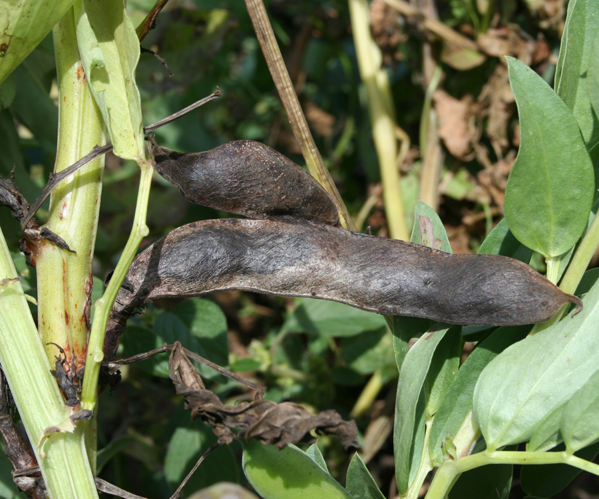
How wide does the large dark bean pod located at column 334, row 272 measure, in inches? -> 0.6 inches, roughly.
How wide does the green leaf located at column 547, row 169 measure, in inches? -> 0.6 inches, roughly.
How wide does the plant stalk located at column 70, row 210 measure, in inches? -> 0.4 inches, roughly.
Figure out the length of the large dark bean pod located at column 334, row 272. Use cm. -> 9.4 centimetres or so.
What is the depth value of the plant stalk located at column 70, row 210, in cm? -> Looks like 17.2 centimetres.
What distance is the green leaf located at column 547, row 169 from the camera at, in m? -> 0.169 metres, roughly.
